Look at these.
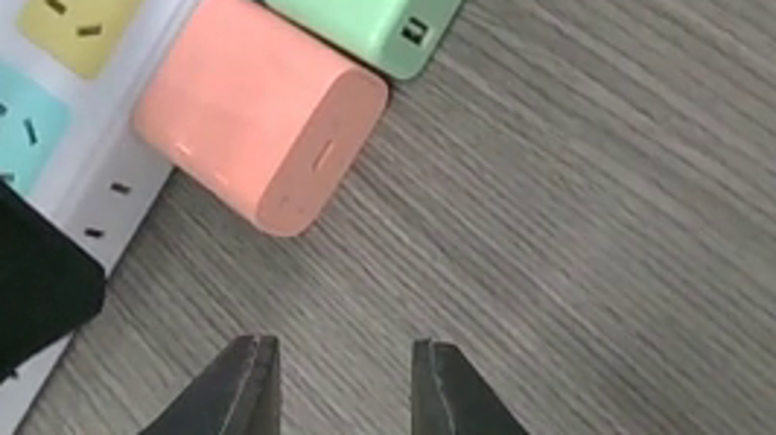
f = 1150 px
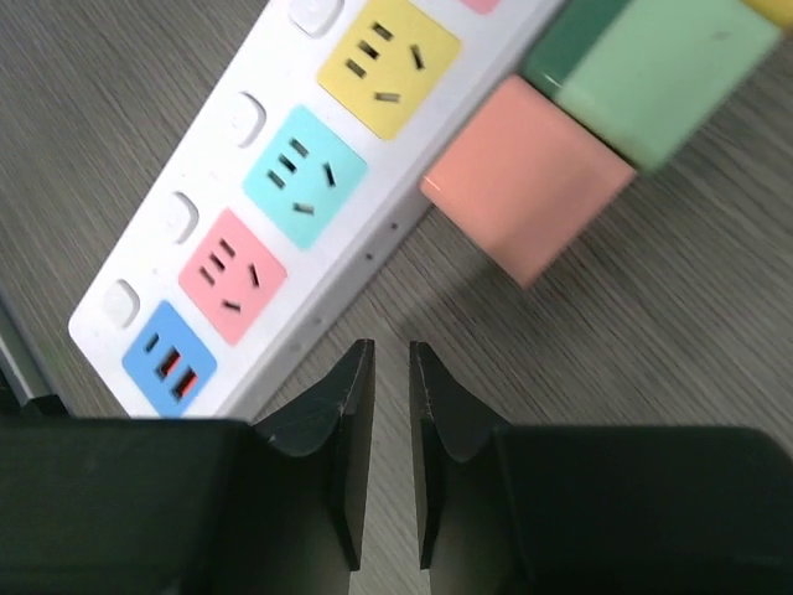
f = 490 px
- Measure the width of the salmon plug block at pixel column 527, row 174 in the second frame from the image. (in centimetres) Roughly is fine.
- 4 cm.
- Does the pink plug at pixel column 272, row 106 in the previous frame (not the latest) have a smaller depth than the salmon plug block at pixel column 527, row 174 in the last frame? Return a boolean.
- False
